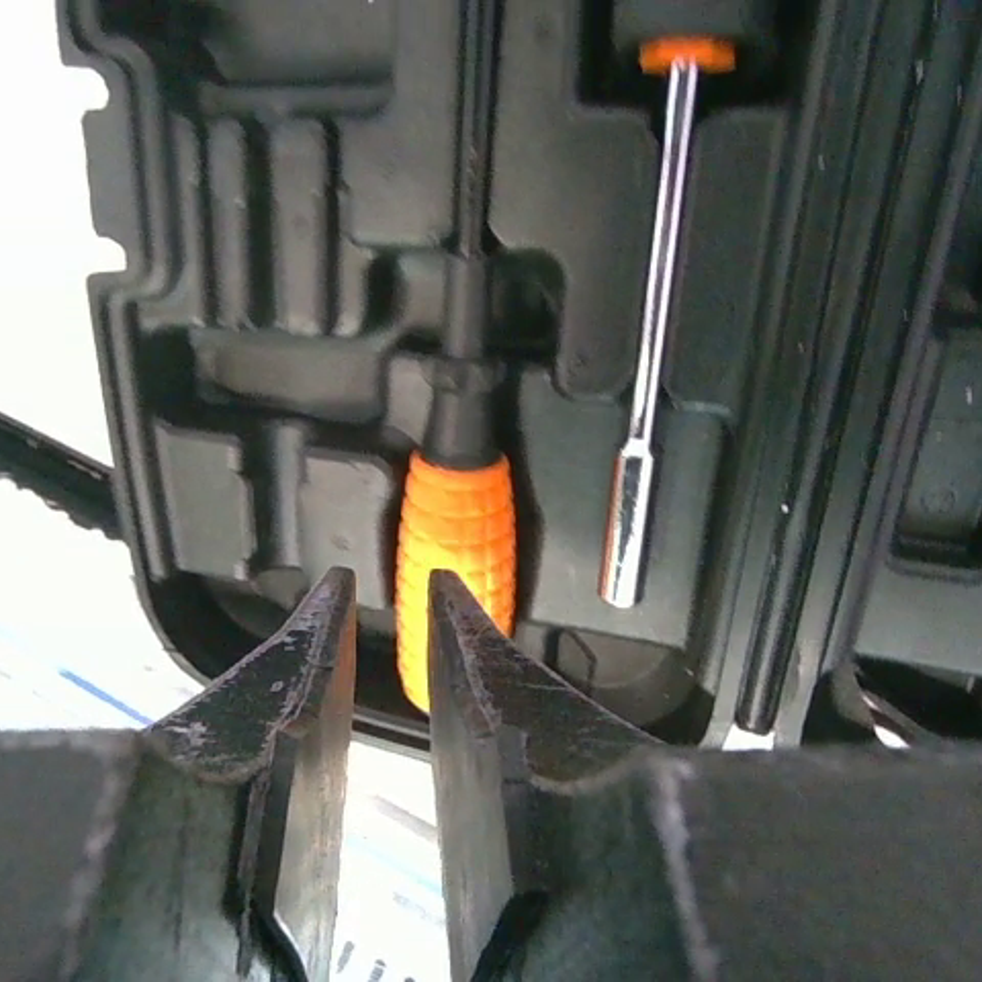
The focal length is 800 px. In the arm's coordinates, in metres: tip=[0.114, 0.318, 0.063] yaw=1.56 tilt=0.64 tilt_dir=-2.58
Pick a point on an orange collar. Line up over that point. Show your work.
Orange collar: at (688, 54)
Where the gripper would land: (435, 527)
Gap right in the image ~ 0.041 m
Gap up in the image ~ 0.089 m
Image right, in the arm's axes = (cos(yaw), sin(yaw)) = (cos(1.56), sin(1.56)) = (0.011, 1.000)
Image up, in the arm's axes = (-sin(yaw), cos(yaw)) = (-1.000, 0.011)
Move = gap right * image right + gap up * image up = 0.041 * (0.011, 1.000) + 0.089 * (-1.000, 0.011) = (-0.089, 0.042) m
Goal = tip + move = (0.114, 0.318) + (-0.089, 0.042) = (0.025, 0.360) m
Distance to move = sqrt((-0.089)**2 + 0.042**2) = 0.098 m
Lined up before the move (within 0.02 m)? 0.098 >= 0.02, so no
